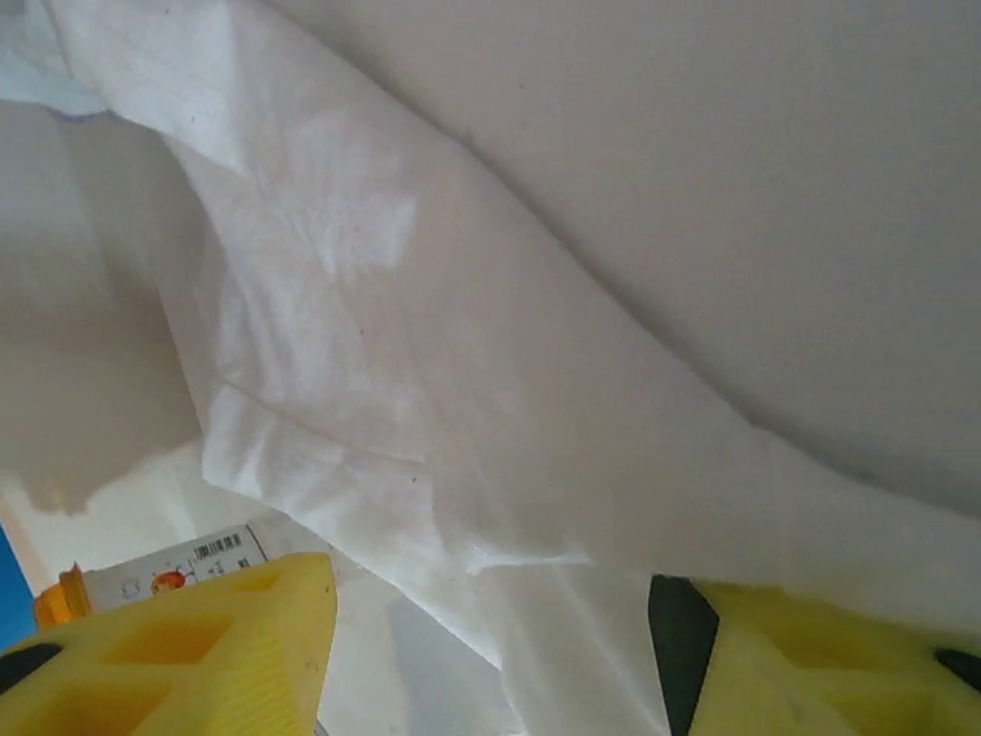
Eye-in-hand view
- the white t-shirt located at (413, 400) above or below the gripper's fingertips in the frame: above
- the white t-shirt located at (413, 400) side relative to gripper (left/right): left
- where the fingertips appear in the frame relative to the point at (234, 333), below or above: below
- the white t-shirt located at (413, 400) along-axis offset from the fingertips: 5.1cm
